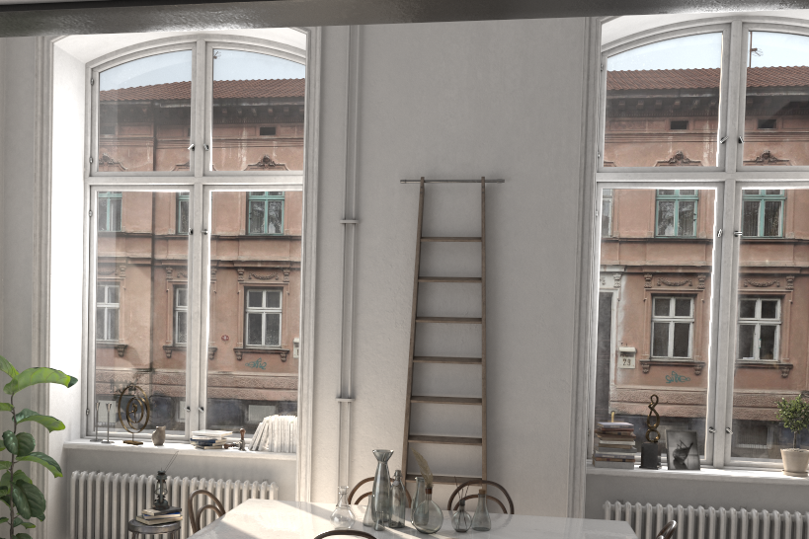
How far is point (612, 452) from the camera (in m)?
5.799
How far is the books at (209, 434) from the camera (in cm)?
628.7
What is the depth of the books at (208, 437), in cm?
627.2
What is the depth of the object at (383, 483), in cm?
474.5
